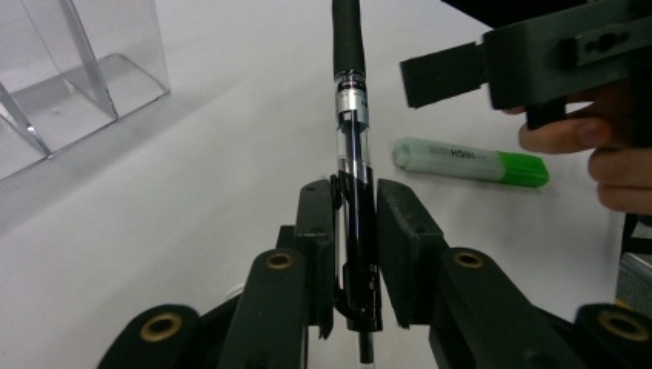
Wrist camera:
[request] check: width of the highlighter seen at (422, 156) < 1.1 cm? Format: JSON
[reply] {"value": false}
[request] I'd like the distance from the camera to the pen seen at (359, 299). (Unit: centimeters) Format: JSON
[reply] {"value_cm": 8}
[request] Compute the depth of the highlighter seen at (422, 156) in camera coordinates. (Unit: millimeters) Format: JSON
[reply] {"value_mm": 231}
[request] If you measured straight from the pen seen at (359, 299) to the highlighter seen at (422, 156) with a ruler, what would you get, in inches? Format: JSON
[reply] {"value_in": 7}
